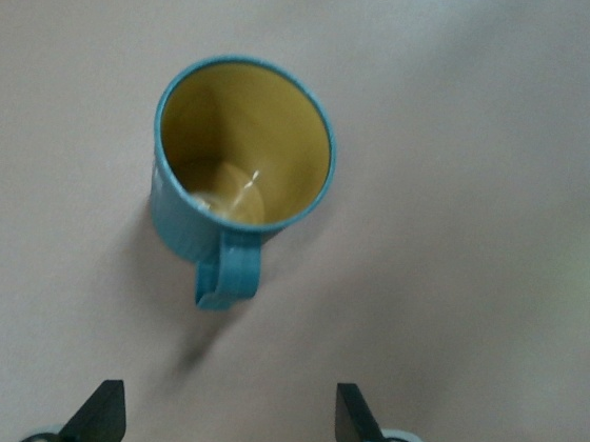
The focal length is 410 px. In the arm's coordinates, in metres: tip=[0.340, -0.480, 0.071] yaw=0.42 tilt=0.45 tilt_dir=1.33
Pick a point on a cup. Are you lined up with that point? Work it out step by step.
Cup: at (244, 141)
Going straight down, the gripper lands at: (201, 397)
Gap right in the image: about 0.018 m
Gap up in the image: about 0.149 m
Image right, in the arm's axes = (cos(yaw), sin(yaw)) = (cos(0.42), sin(0.42)) = (0.913, 0.408)
Image up, in the arm's axes = (-sin(yaw), cos(yaw)) = (-0.408, 0.913)
Move = gap right * image right + gap up * image up = 0.018 * (0.913, 0.408) + 0.149 * (-0.408, 0.913) = (-0.044, 0.143) m
New position = tip + move = (0.340, -0.480) + (-0.044, 0.143) = (0.296, -0.337) m
Length of the move = sqrt((-0.044)^2 + 0.143^2) = 0.150 m
Lined up (within 0.02 m)? 0.150 >= 0.02, so no
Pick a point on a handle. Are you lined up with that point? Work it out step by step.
Handle: at (228, 280)
Going straight down, the gripper lands at: (201, 397)
Gap right in the image: about -0.003 m
Gap up in the image: about 0.053 m
Image right, in the arm's axes = (cos(yaw), sin(yaw)) = (cos(0.42), sin(0.42)) = (0.913, 0.408)
Image up, in the arm's axes = (-sin(yaw), cos(yaw)) = (-0.408, 0.913)
Move = gap right * image right + gap up * image up = -0.003 * (0.913, 0.408) + 0.053 * (-0.408, 0.913) = (-0.024, 0.047) m
New position = tip + move = (0.340, -0.480) + (-0.024, 0.047) = (0.316, -0.433) m
Length of the move = sqrt((-0.024)^2 + 0.047^2) = 0.053 m
Lined up (within 0.02 m)? 0.053 >= 0.02, so no
